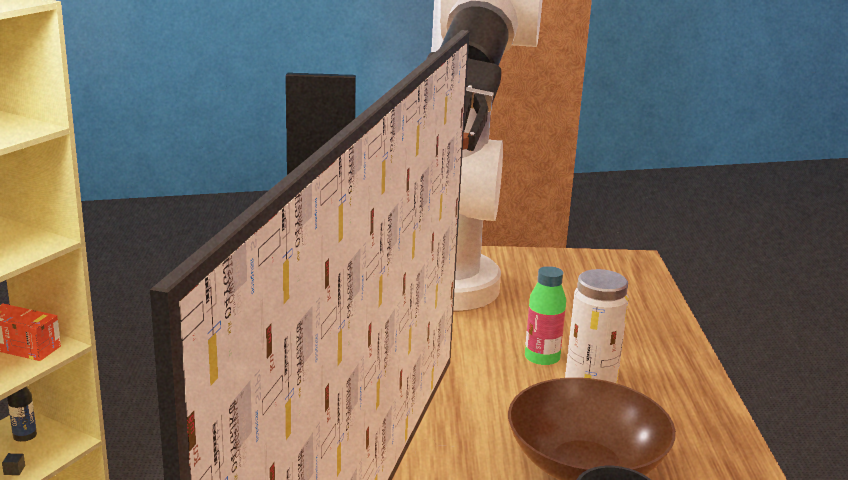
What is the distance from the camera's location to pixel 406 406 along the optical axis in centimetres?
86.2

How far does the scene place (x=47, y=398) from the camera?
7.467 feet

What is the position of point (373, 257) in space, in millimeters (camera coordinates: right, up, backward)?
(-35, -12, -699)

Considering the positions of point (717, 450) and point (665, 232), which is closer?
point (717, 450)

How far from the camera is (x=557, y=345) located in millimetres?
1243

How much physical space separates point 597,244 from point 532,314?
277.4cm

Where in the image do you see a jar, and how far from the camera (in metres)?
(597,325), 1.128 metres

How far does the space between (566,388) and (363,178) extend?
21.52 inches

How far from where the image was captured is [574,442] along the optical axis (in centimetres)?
109.2

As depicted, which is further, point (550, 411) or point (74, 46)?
point (74, 46)

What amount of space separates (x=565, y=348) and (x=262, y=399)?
80.2 cm

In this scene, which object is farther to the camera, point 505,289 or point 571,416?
point 505,289

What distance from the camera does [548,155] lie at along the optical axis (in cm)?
366.5

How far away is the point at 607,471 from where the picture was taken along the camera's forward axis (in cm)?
92.5

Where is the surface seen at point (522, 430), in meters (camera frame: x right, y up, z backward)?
(0.103, -0.200, -1.069)

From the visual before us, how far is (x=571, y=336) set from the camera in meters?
1.161

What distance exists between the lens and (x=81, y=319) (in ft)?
6.953

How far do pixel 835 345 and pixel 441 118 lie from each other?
2.803m
